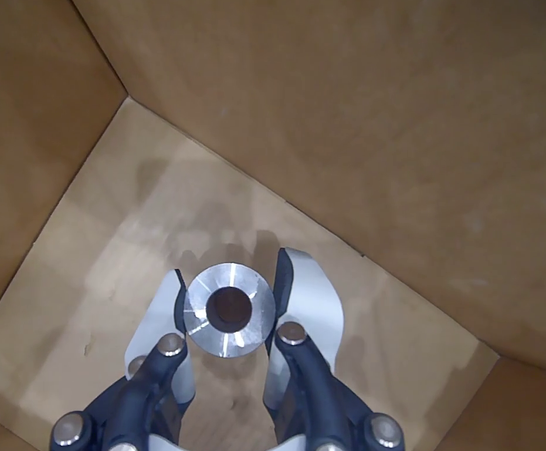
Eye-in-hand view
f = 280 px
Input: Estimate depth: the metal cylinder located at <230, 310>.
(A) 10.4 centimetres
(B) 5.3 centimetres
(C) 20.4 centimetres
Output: A
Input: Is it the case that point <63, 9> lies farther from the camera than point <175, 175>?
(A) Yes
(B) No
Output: B
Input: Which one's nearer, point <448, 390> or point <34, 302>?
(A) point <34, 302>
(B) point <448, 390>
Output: A
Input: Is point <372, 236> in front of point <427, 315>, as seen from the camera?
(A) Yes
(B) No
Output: A
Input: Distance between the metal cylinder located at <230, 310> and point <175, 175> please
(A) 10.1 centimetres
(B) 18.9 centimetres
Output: A
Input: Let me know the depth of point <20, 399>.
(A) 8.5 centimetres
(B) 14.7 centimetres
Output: B
